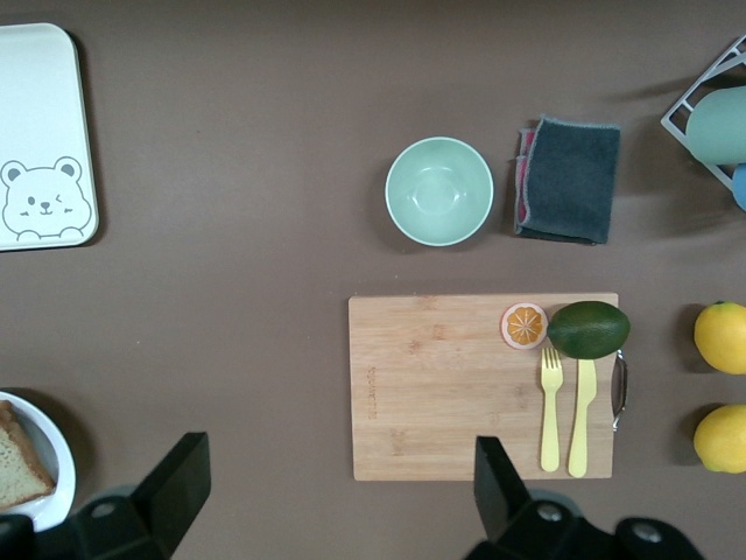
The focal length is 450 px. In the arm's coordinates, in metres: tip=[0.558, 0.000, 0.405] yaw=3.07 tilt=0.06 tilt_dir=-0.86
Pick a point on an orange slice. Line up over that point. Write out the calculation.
Orange slice: pixel (525, 321)
Where the gripper would land: (379, 308)
Error right in the picture ≈ 0.178 m
Error up in the picture ≈ -0.016 m
Picture right, in the arm's axes = (cos(yaw), sin(yaw)) = (cos(3.07), sin(3.07)) = (-0.997, 0.072)
Picture up, in the arm's axes = (-sin(yaw), cos(yaw)) = (-0.072, -0.997)
Move = error right · picture right + error up · picture up = 0.178 · (-0.997, 0.072) + (-0.016) · (-0.072, -0.997) = (-0.176, 0.029) m
Goal = tip + move = (0.558, 0.000) + (-0.176, 0.029) = (0.382, 0.029) m
Length of the move = √((-0.176)² + 0.029²) = 0.178 m
Lined up before moving (within 0.02 m)? 0.178 ≥ 0.02, so no
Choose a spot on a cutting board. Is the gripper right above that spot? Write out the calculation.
Cutting board: pixel (438, 382)
Where the gripper would land: (379, 308)
Error right in the picture ≈ 0.074 m
Error up in the picture ≈ -0.093 m
Picture right, in the arm's axes = (cos(yaw), sin(yaw)) = (cos(3.07), sin(3.07)) = (-0.997, 0.072)
Picture up, in the arm's axes = (-sin(yaw), cos(yaw)) = (-0.072, -0.997)
Move = error right · picture right + error up · picture up = 0.074 · (-0.997, 0.072) + (-0.093) · (-0.072, -0.997) = (-0.067, 0.098) m
Goal = tip + move = (0.558, 0.000) + (-0.067, 0.098) = (0.491, 0.098) m
Length of the move = √((-0.067)² + 0.098²) = 0.119 m
Lined up (within 0.02 m)? 0.119 ≥ 0.02, so no
